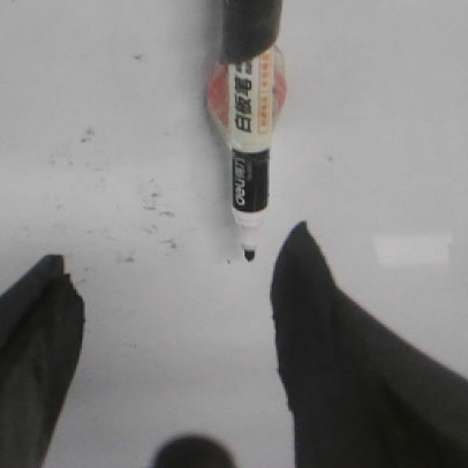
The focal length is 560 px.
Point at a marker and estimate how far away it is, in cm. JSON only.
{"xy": [247, 93], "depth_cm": 19.9}
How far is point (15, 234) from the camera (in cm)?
26.5
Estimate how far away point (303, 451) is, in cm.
10.2
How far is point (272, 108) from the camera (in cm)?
20.5
